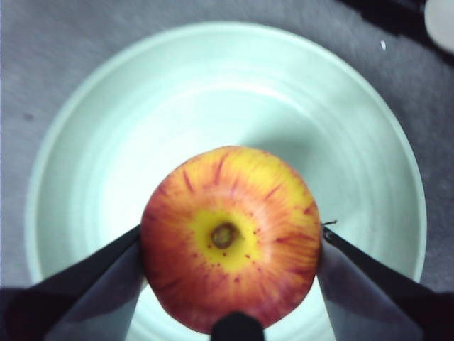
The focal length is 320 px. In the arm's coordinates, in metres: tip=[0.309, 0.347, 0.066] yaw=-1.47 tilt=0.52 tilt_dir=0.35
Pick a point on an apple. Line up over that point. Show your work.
Apple: at (230, 238)
Spot straight below the gripper: (232, 231)
Offset right in the image ≈ 0.003 m
Offset up in the image ≈ 0.000 m
Image right, in the arm's axes = (cos(yaw), sin(yaw)) = (cos(-1.47), sin(-1.47)) = (0.101, -0.995)
Image up, in the arm's axes = (-sin(yaw), cos(yaw)) = (0.995, 0.101)
Move = offset right × image right + offset up × image up = 0.003 × (0.101, -0.995) + 0.000 × (0.995, 0.101) = (0.000, -0.003) m
Goal = tip + move = (0.309, 0.347) + (0.000, -0.003) = (0.309, 0.344) m
Distance to move = √(0.000² + (-0.003)²) = 0.003 m
Lined up before moving (within 0.02 m)? 0.003 < 0.02, so yes
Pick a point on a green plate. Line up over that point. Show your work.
Green plate: at (213, 92)
Spot straight below the gripper: (232, 231)
Offset right in the image ≈ -0.017 m
Offset up in the image ≈ 0.076 m
Image right, in the arm's axes = (cos(yaw), sin(yaw)) = (cos(-1.47), sin(-1.47)) = (0.101, -0.995)
Image up, in the arm's axes = (-sin(yaw), cos(yaw)) = (0.995, 0.101)
Move = offset right × image right + offset up × image up = -0.017 × (0.101, -0.995) + 0.076 × (0.995, 0.101) = (0.074, 0.025) m
Goal = tip + move = (0.309, 0.347) + (0.074, 0.025) = (0.383, 0.372) m
Distance to move = √(0.074² + 0.025²) = 0.078 m
Lined up before moving (within 0.02 m)? 0.078 ≥ 0.02, so no
